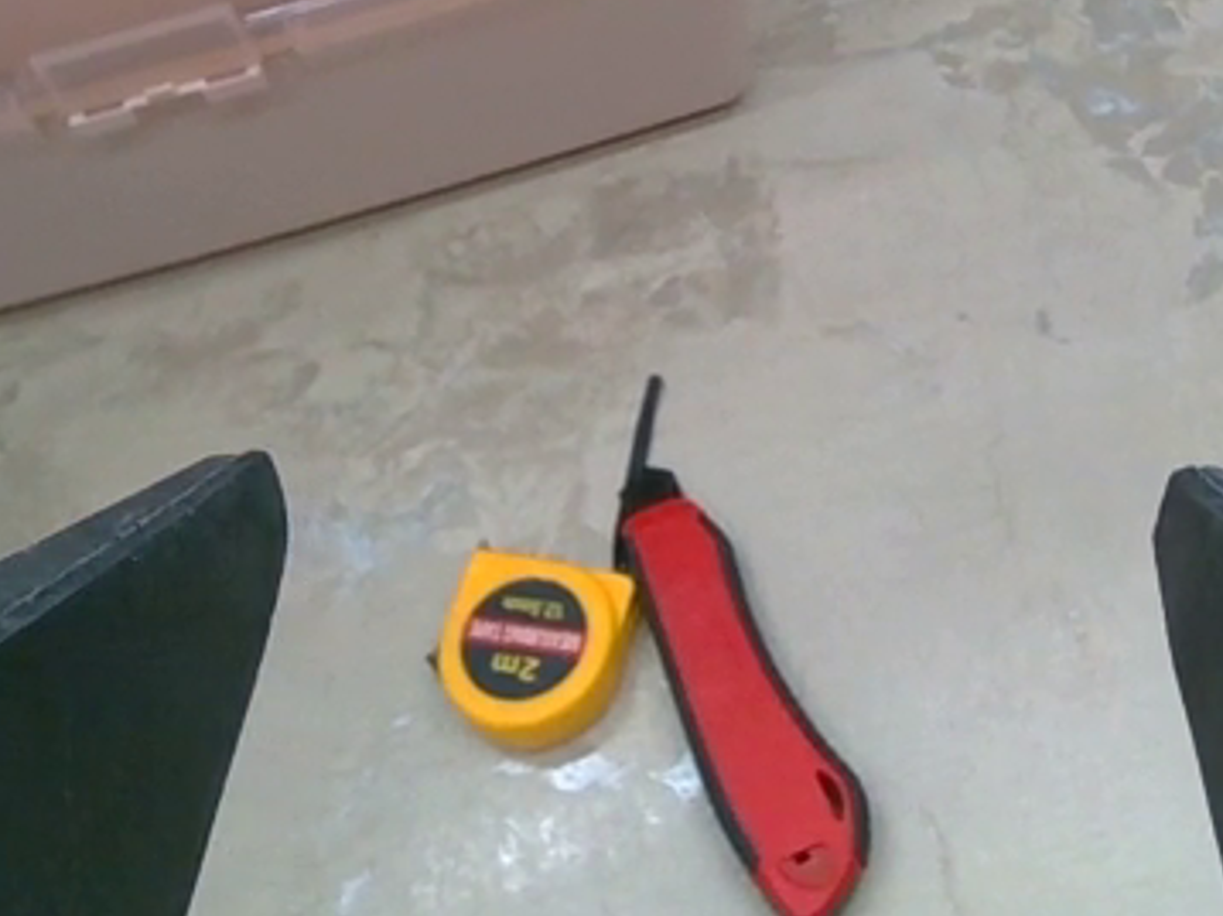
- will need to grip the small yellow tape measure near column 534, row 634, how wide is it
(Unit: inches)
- 2.2 inches wide.
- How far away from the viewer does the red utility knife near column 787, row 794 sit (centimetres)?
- Roughly 41.8 centimetres from the viewpoint.
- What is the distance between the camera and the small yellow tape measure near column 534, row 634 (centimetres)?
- Roughly 45.8 centimetres from the viewpoint.
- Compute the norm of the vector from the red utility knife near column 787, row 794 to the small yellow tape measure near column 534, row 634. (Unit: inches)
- Around 3.7 inches.
